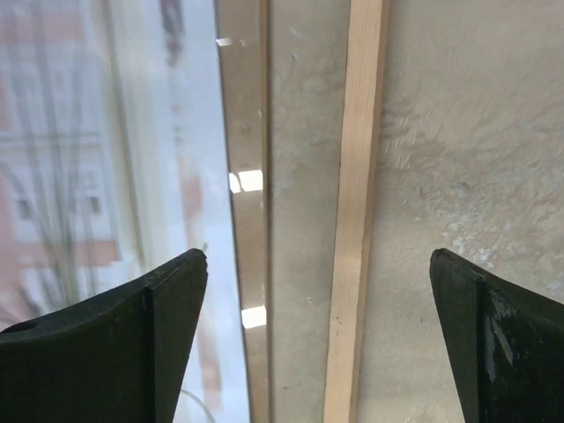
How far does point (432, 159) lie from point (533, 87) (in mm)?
63

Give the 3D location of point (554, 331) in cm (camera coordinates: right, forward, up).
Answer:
(5.1, 6.6, -2.3)

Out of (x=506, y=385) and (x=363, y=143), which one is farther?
(x=363, y=143)

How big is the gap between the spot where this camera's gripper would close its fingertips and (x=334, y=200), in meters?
0.068

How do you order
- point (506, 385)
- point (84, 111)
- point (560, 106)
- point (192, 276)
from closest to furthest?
point (506, 385), point (192, 276), point (560, 106), point (84, 111)

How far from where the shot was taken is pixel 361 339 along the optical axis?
222 mm

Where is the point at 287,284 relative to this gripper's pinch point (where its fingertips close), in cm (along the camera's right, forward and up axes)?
(-1.1, 7.4, -2.4)

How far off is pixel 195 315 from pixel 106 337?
0.057 meters

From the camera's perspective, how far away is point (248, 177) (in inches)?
8.36

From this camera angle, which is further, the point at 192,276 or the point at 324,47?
the point at 324,47

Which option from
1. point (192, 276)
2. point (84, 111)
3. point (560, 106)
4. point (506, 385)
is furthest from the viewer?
point (84, 111)

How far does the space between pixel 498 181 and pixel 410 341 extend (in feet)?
0.342

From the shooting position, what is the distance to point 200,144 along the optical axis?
0.212 meters

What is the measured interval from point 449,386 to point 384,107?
0.169 m

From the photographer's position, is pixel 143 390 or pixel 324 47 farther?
pixel 324 47

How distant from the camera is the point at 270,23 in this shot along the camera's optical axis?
0.201 metres

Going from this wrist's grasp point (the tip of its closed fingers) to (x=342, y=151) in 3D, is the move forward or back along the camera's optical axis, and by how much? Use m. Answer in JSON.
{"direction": "forward", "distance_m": 0.056}

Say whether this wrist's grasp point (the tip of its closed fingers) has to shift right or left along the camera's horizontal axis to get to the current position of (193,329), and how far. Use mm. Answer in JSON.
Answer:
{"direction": "left", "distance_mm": 45}

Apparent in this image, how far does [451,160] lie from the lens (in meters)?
0.198

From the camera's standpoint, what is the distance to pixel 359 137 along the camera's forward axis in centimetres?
20.1

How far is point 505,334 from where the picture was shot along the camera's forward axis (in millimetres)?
85

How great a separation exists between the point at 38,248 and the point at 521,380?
25.0 centimetres

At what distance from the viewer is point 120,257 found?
0.751ft

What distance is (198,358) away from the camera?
0.233m

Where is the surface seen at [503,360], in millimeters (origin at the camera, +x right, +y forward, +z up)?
(53, 86, -36)

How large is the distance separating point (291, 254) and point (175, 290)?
0.106m

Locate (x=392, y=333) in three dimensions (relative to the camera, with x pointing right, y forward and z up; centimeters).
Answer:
(6.5, 21.9, -7.2)
